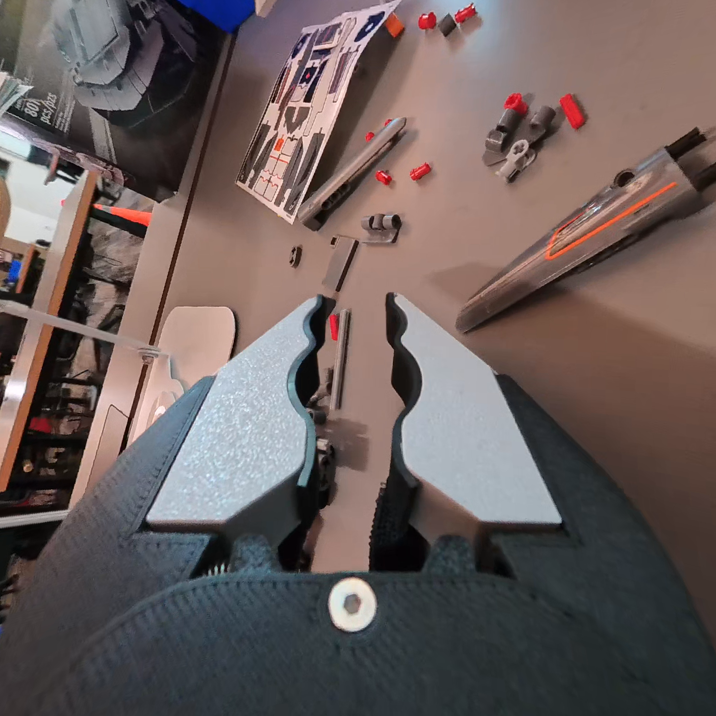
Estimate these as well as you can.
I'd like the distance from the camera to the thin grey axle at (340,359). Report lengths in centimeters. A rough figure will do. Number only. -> 21
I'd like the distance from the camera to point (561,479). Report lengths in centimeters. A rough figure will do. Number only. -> 7
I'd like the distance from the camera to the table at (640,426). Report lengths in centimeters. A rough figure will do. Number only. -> 12
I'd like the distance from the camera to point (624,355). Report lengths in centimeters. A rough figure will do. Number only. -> 12
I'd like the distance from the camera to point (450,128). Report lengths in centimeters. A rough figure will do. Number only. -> 19
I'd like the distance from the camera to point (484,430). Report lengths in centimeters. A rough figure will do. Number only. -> 8
